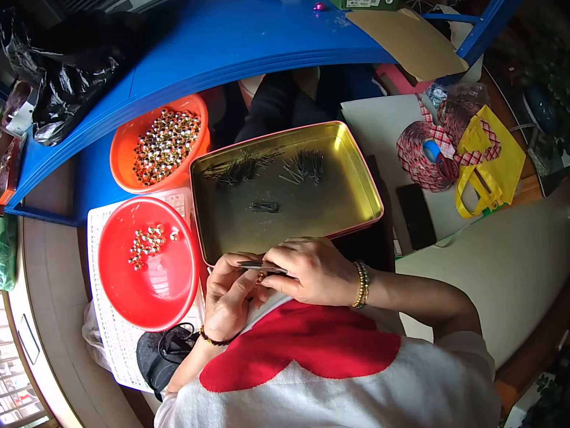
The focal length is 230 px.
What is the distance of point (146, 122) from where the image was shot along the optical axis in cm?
67.1

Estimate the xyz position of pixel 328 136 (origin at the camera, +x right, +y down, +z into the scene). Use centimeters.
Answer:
(8.9, -15.9, 43.9)

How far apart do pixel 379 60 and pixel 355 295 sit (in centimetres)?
52.6

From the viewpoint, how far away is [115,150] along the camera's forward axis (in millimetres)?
557

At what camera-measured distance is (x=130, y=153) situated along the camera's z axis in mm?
627

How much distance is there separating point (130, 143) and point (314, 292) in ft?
2.50

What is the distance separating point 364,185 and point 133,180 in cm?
65.6

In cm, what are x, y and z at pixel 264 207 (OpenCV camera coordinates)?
(-3.5, -1.1, 39.5)

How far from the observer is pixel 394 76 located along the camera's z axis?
3.316 feet

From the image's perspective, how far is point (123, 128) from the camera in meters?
0.59

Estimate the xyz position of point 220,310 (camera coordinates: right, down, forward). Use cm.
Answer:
(-7.5, 11.2, 23.9)

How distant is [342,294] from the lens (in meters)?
0.23

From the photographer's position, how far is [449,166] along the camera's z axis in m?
0.49

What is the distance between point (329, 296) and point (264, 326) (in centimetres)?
9.0

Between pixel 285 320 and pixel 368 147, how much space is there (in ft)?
1.62

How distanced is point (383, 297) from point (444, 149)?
1.619 ft

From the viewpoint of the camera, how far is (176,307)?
500 mm

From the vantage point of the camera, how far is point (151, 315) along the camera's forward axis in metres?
0.44
